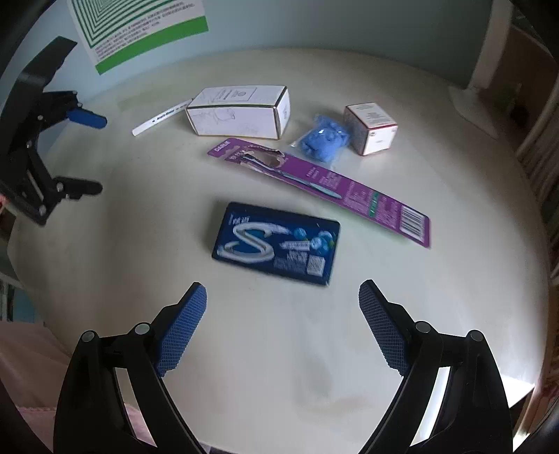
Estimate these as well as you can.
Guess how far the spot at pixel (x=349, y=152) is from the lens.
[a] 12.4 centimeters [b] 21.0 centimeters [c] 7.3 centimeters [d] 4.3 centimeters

b

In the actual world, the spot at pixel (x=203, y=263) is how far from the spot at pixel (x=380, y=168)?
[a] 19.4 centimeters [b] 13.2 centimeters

a

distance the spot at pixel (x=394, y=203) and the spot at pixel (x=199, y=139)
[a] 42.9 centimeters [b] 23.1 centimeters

b

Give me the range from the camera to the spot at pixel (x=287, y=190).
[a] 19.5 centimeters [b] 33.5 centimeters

a

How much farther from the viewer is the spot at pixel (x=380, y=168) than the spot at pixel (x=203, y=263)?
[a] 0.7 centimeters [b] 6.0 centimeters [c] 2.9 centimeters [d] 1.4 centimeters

c

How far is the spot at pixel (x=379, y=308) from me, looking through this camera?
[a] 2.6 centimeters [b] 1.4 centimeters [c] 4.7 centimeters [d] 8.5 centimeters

d

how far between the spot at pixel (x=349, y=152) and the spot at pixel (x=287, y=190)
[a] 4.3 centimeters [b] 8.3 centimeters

b

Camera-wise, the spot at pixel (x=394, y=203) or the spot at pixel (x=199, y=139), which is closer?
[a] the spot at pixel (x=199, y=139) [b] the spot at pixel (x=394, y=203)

b

